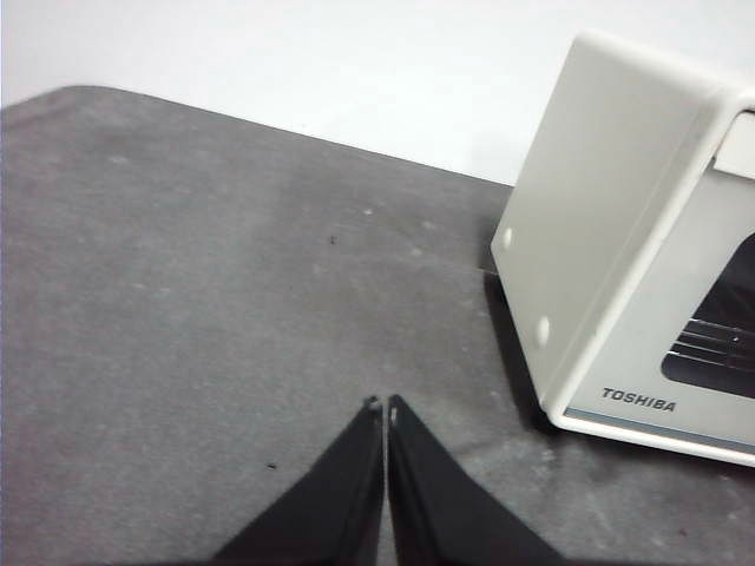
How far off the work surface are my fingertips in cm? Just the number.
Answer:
12.5
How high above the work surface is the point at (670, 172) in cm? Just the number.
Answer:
16.6
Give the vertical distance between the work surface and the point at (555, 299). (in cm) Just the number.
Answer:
7.5
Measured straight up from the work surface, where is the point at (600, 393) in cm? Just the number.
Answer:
5.1
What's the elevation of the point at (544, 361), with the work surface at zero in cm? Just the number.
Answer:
4.6
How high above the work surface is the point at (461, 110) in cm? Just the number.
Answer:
7.8
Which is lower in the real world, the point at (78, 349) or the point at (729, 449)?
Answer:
point at (78, 349)
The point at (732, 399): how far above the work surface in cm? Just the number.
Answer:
6.5
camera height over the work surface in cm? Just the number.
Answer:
21.2
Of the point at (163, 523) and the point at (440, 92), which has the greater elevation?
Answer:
point at (440, 92)
